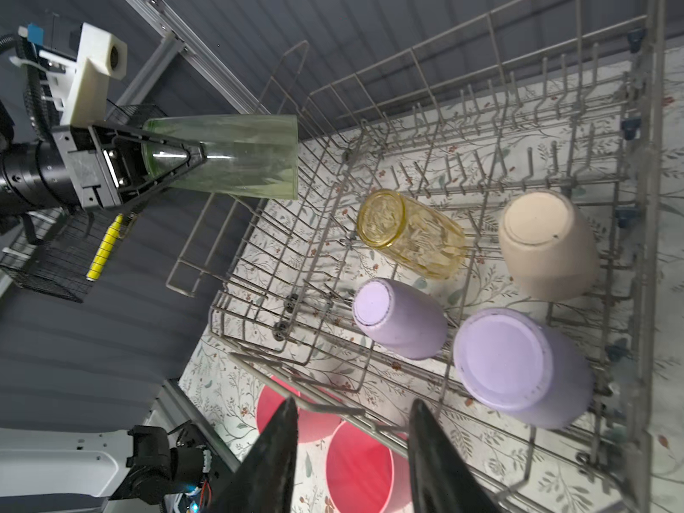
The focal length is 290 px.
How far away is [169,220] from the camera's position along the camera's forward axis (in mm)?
748

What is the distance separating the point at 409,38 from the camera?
518 millimetres

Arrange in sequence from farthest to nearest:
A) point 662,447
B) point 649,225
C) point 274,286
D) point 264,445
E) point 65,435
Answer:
point 274,286
point 65,435
point 662,447
point 649,225
point 264,445

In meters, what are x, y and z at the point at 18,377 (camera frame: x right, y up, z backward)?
(-0.629, -0.221, -0.590)

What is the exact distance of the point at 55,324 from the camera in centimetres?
61.9

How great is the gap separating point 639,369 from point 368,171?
535 mm

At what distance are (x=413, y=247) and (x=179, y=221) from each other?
68.2 cm

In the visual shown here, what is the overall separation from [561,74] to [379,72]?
1.085ft

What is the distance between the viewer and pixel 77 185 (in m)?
0.24

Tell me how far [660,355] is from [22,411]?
1004 millimetres

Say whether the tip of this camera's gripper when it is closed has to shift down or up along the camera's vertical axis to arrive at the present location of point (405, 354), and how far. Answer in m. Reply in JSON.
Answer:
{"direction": "down", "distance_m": 0.053}

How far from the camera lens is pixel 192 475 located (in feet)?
1.68

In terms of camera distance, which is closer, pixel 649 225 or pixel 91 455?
pixel 649 225

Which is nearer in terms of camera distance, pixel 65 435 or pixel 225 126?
pixel 225 126

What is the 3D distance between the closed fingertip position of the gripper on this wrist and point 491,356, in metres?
0.13

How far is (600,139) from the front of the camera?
0.36 m

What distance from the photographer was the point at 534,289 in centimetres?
27.0

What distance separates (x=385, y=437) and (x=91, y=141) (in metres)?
0.33

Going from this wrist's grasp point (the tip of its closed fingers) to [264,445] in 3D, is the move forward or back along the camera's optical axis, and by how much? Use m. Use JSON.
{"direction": "back", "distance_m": 0.022}

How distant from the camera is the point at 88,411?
674 millimetres

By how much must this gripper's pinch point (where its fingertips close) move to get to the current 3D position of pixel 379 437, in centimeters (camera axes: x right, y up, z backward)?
(2.7, -8.1, -12.6)

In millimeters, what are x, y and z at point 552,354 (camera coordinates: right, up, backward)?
(127, -55, -169)

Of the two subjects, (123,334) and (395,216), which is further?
(123,334)

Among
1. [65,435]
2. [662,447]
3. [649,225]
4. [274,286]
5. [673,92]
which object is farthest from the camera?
[274,286]

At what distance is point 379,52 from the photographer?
0.57 meters

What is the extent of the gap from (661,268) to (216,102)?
944 millimetres

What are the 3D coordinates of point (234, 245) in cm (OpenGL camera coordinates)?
(-32.1, 3.3, -88.2)
